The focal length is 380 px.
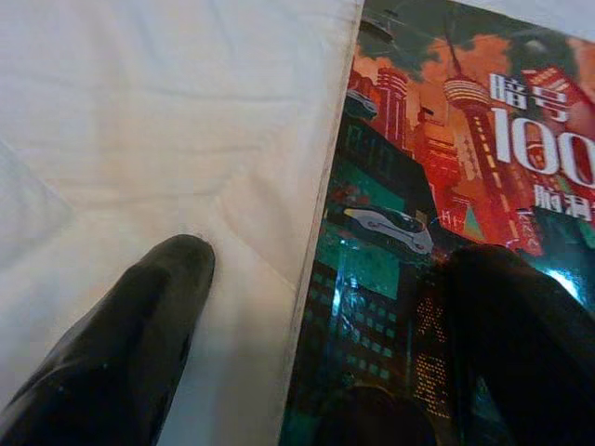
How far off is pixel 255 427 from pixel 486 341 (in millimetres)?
54

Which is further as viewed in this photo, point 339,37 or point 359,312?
point 339,37

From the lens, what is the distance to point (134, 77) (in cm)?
12.2

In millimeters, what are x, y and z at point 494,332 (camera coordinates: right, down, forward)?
(39, 22, 76)

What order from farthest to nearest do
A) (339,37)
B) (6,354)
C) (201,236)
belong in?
(339,37)
(201,236)
(6,354)

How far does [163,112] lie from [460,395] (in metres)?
0.114

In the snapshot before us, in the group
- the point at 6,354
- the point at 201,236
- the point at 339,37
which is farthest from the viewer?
the point at 339,37

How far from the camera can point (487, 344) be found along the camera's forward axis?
78 millimetres

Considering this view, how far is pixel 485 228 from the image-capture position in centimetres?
11.1

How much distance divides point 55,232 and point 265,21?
0.102m

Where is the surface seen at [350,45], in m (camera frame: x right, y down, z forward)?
(0.018, -0.067, 0.141)

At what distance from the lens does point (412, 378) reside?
87 mm

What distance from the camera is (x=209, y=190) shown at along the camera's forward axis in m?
0.112

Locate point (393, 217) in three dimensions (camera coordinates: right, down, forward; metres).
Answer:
(0.026, -0.002, 0.108)

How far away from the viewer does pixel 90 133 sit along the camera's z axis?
0.366ft

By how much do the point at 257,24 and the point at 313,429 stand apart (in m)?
0.133

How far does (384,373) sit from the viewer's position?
87 millimetres

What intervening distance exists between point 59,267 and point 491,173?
0.127 meters

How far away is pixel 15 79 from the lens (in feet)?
0.373

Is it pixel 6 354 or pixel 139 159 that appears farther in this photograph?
pixel 139 159

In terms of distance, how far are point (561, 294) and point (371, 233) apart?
0.155 ft

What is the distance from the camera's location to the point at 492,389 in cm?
7.7

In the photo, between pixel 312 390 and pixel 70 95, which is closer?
pixel 312 390
